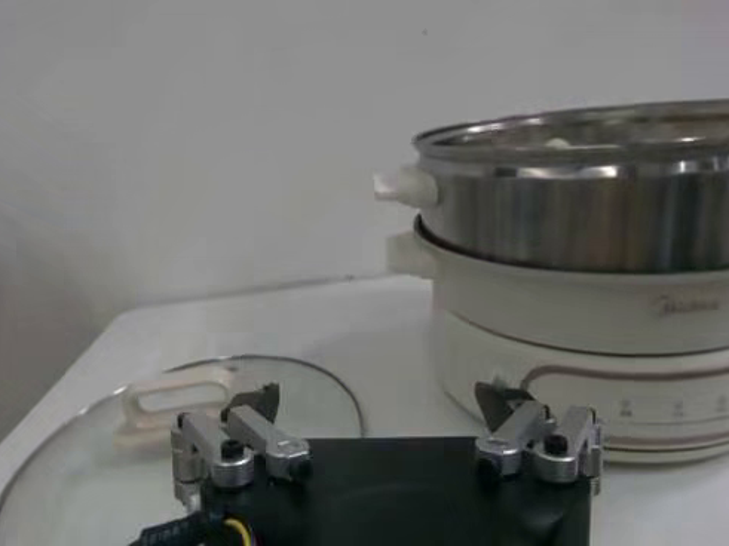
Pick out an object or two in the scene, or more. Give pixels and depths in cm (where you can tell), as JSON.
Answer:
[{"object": "steamer", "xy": [616, 209], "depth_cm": 27.7}, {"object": "glass lid", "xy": [97, 472]}]

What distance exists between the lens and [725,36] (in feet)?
2.203

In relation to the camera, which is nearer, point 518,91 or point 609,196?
point 609,196

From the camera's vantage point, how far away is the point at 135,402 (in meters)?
0.379

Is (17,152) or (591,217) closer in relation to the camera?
(591,217)

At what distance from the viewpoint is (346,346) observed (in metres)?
0.546

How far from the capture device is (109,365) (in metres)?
0.558

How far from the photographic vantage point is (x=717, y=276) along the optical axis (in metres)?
0.277

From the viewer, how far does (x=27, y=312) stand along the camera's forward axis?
2.338ft

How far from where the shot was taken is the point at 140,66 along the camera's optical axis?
621mm

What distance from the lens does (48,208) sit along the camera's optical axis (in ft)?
2.190

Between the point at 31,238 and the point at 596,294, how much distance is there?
0.724 metres

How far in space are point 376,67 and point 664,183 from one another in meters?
0.466

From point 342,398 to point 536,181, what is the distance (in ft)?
0.849

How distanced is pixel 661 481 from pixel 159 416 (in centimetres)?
37.1

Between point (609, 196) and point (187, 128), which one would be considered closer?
point (609, 196)

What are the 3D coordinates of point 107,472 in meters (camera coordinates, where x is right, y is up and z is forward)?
(-0.206, -0.160, 0.380)

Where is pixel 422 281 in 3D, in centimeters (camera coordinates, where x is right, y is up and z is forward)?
(8.2, -1.2, 70.6)
